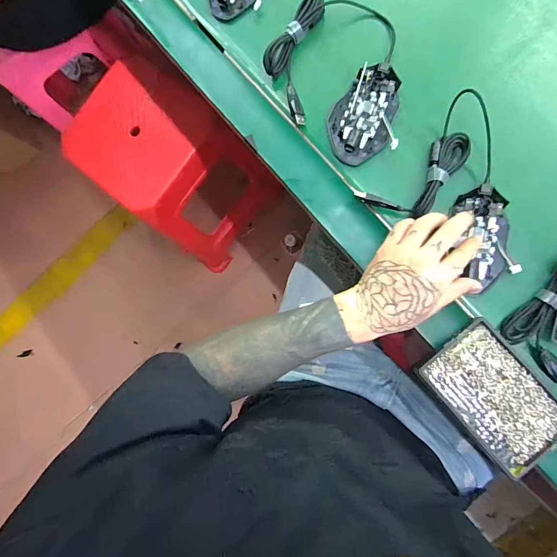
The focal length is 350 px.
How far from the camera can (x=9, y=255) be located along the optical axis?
1667mm

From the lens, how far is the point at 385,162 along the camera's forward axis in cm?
41.8

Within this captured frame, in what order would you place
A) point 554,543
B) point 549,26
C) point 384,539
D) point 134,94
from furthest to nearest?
point 554,543 > point 134,94 > point 549,26 > point 384,539

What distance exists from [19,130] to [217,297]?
1.038m

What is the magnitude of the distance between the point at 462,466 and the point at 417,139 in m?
0.466

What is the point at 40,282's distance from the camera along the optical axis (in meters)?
1.348

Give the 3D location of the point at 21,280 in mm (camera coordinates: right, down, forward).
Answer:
(-1233, 13, 1748)

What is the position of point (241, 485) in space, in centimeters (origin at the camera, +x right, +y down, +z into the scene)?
(-2.2, 12.4, 21.2)

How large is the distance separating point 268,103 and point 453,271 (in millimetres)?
307

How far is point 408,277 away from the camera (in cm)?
33.4

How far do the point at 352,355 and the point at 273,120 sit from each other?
35.5 cm

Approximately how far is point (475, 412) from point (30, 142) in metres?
1.810

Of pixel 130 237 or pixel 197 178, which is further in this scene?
pixel 130 237

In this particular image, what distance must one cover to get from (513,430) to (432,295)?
17.0 centimetres

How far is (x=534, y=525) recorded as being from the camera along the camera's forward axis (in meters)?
1.046

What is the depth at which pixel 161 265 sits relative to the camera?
4.292 feet

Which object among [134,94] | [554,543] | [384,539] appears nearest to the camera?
[384,539]

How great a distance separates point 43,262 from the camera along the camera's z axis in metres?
1.753

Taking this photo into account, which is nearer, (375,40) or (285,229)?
(375,40)

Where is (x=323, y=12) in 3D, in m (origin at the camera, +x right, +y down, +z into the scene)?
(0.059, -0.337, 0.451)

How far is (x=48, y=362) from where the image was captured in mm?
1349

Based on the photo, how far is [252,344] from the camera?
373mm

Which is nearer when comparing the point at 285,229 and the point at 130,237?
the point at 285,229
